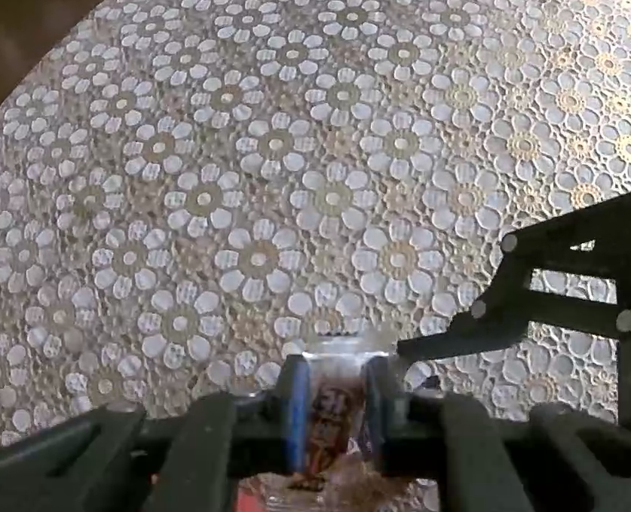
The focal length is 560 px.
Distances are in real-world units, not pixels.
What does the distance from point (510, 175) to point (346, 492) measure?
0.177 meters

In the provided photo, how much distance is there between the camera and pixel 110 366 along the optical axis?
25.4 cm

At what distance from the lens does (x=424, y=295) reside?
257 millimetres

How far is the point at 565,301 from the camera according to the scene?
174 millimetres

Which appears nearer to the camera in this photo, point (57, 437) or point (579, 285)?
point (57, 437)

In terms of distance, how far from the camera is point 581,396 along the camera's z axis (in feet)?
0.758

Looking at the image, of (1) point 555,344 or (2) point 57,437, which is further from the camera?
(1) point 555,344

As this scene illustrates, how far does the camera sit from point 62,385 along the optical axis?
0.824 ft

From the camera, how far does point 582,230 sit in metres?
0.176

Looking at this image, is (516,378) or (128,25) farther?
(128,25)

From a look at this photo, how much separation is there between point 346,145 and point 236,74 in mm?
84

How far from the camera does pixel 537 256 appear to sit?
18.8cm

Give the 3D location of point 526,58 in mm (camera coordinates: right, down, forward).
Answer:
(128, -121, 311)

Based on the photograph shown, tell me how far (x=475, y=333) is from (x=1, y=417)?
22.9 centimetres

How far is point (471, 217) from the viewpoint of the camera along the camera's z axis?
271 mm

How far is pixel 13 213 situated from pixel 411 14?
10.68 inches

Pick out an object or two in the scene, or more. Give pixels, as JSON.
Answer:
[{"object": "floral lace cloth", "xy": [278, 102]}]

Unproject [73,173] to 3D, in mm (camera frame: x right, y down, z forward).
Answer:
(-139, -46, 299)
